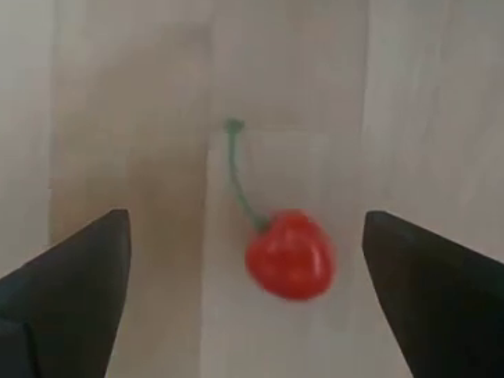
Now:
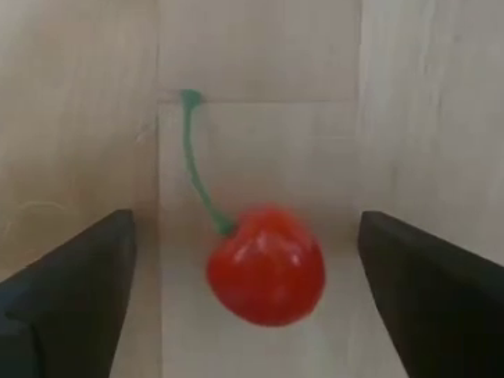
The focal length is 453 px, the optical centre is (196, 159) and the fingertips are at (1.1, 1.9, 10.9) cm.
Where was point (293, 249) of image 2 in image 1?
[313, 242]
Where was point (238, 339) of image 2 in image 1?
[267, 312]
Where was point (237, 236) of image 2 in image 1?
[269, 232]
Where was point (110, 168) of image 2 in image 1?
[168, 176]
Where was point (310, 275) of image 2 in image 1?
[325, 263]
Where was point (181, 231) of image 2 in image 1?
[224, 226]
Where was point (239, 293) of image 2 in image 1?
[270, 276]
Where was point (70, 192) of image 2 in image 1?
[136, 194]
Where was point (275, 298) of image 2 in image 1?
[298, 280]
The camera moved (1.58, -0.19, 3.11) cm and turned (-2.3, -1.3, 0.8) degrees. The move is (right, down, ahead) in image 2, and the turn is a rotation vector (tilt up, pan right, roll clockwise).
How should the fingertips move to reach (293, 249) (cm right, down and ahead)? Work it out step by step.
Match in image 1: (313, 242)
Lens distortion: small
Corrected for the turn = (313, 242) rotated by (2.3, 1.3, -0.8) degrees = (324, 222)
Disparity in x = 324 - 293 = 31 px
Pixels from centre = 324 - 196 = 128 px
Depth = (focal length · move right - pixels from centre · move ahead) / disparity = (453 · 1.58 - 128 · 3.11) / 31 = (715.74 - 398.08) / 31 = 317.66 / 31 = 10.2 cm
Right of the camera = (x - centre x) · depth / focal length = (293 - 196) · 10.2 / 453 = 2.2 cm
Down from the camera = (y - centre y) · depth / focal length = (249 - 159) · 10.2 / 453 = 2.0 cm
From the fingertips = (right, down, depth) - fingertips = (2.2, 2.0, 10.2) - (1.1, 1.9, 10.9) = (1.1, 0.1, -0.7) cm
If I closed now, would that point be between the fingertips? yes
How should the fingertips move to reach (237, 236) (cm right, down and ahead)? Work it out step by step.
Match in image 1: (269, 232)
Lens distortion: small
Corrected for the turn = (269, 232) rotated by (2.3, 1.3, -0.8) degrees = (280, 213)
Disparity in x = 280 - 237 = 43 px
Pixels from centre = 280 - 196 = 84 px
Depth = (focal length · move right - pixels from centre · move ahead) / disparity = (453 · 1.58 - 84 · 3.11) / 43 = (715.74 - 261.24) / 43 = 454.5 / 43 = 10.6 cm
Right of the camera = (x - centre x) · depth / focal length = (237 - 196) · 10.6 / 453 = 1.0 cm
Down from the camera = (y - centre y) · depth / focal length = (236 - 159) · 10.6 / 453 = 1.8 cm
From the fingertips = (right, down, depth) - fingertips = (1.0, 1.8, 10.6) - (1.1, 1.9, 10.9) = (-0.1, -0.1, -0.3) cm
If I closed now, would that point be between the fingertips? yes
